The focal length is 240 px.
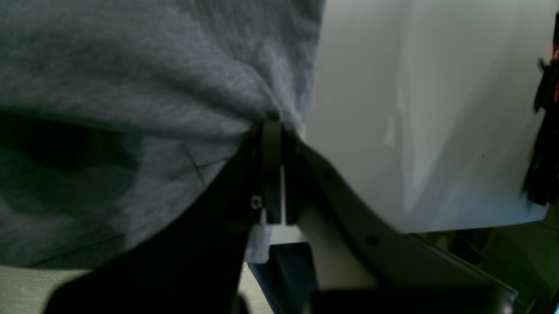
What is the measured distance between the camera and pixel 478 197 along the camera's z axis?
1.291ft

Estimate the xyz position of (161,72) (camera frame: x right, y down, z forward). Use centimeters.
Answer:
(-5.9, -4.2, 11.8)

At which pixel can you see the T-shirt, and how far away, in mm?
(131, 66), 114 mm

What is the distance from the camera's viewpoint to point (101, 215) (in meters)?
0.131

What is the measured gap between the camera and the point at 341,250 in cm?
6.4

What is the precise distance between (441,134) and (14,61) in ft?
1.243

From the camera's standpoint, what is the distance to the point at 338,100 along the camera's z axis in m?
0.215

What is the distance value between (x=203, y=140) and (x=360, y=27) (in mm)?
165

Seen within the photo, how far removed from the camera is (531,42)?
0.341 m

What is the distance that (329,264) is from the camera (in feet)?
0.245

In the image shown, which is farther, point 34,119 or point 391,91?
point 391,91

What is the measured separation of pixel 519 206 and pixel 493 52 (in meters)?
0.372

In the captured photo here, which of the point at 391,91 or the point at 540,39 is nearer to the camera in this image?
the point at 391,91

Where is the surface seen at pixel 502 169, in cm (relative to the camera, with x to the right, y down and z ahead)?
(38.3, 2.1, 40.8)

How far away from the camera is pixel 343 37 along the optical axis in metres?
0.198

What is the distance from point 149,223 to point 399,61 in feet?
0.839

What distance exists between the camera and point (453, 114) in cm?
30.5

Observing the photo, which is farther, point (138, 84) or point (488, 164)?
point (488, 164)
